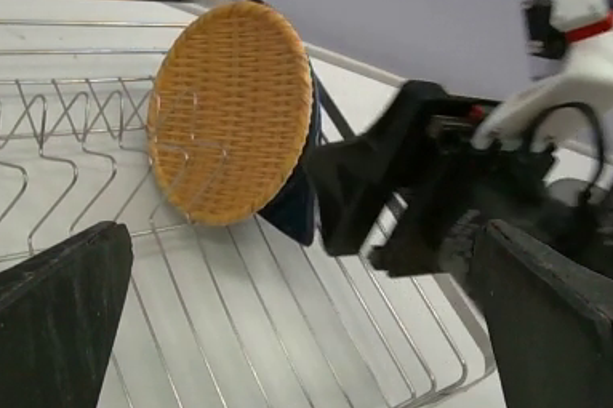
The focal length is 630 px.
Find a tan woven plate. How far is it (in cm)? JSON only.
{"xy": [231, 100], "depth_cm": 48.7}
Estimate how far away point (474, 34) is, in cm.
80.6
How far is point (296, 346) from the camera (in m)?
0.492
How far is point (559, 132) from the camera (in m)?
0.276
